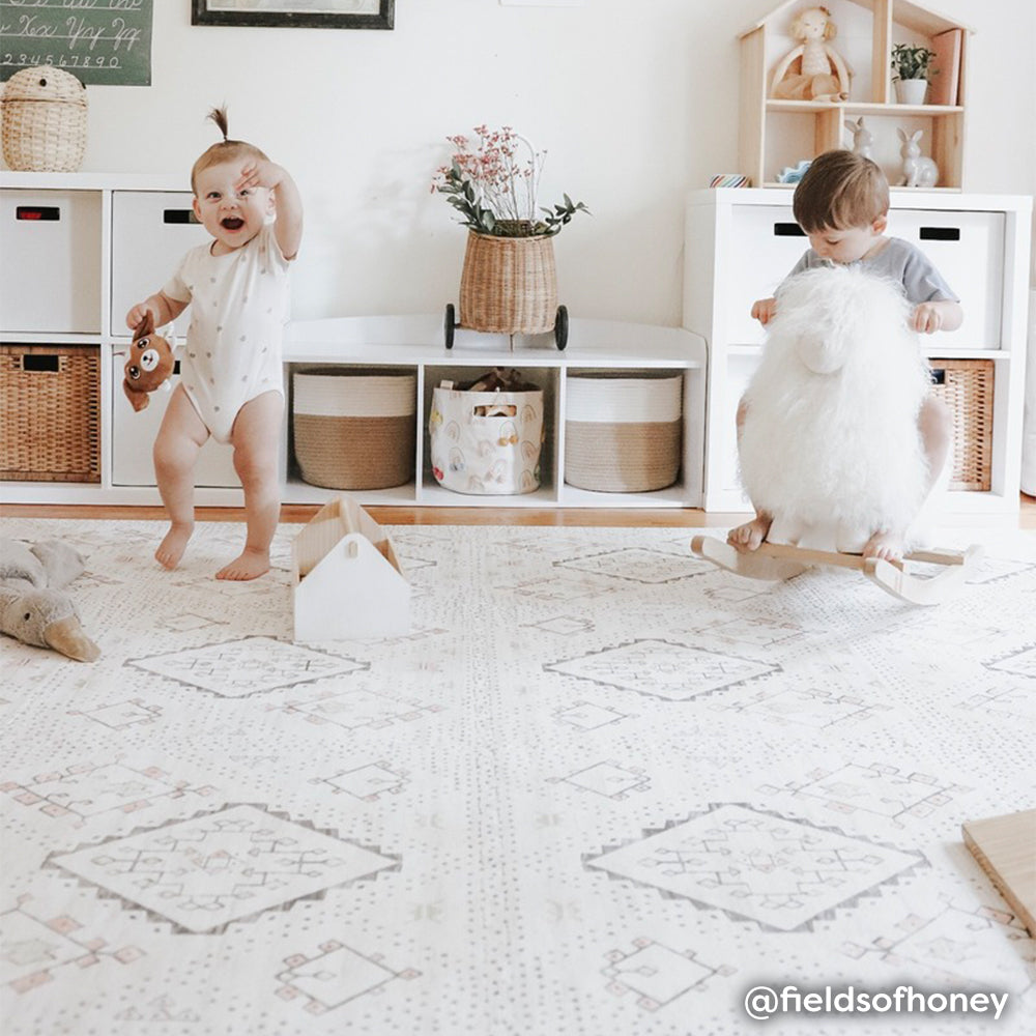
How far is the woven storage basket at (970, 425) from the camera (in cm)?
308.2
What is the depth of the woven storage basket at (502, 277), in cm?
305.3
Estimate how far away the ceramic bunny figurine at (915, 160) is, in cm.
319.5
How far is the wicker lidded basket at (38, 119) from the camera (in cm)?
296.3
